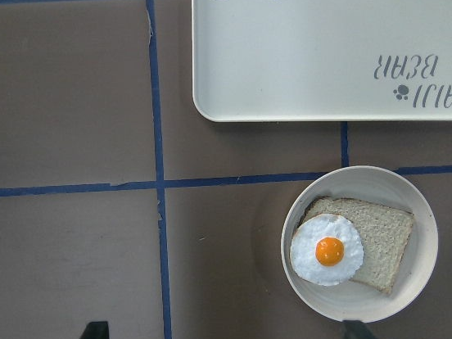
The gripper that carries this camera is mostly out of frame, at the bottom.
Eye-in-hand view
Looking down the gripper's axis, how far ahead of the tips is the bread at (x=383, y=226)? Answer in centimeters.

31.8 centimeters

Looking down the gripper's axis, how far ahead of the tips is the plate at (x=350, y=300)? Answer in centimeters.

32.4 centimeters

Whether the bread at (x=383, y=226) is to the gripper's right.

yes

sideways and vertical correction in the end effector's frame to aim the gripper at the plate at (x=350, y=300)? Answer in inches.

right by 7.7 inches / down by 4.5 inches

